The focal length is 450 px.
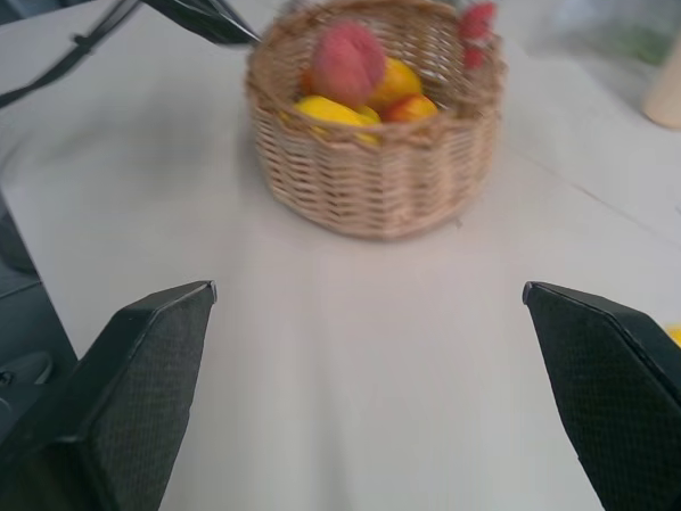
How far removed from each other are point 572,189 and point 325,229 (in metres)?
0.21

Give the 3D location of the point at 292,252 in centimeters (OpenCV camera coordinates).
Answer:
(-3.6, -0.3, 33.2)

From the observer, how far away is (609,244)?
33.5cm

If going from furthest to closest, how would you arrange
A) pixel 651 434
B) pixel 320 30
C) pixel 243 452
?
pixel 320 30, pixel 243 452, pixel 651 434

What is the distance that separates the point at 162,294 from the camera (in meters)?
0.09

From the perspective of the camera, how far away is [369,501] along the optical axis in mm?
230

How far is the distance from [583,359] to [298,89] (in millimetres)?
343

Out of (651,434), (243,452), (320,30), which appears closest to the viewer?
(651,434)

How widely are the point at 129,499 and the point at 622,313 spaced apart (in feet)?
0.26

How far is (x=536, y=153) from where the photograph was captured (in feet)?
1.31

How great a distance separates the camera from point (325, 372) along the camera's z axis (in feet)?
0.91

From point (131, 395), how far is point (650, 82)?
22.94 inches

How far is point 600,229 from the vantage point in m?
0.34

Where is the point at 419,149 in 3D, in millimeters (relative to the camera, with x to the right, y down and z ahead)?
(47, -63, 268)

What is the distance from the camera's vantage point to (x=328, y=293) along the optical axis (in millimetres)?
309

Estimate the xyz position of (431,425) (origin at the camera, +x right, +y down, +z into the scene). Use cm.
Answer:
(5.1, 9.6, 25.2)

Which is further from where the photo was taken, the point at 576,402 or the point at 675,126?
the point at 675,126

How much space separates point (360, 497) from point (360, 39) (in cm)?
30.3

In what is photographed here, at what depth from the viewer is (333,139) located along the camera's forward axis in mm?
268

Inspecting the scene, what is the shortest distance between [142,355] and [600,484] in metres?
0.08

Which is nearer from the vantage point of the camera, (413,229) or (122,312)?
(122,312)

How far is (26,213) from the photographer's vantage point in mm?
378
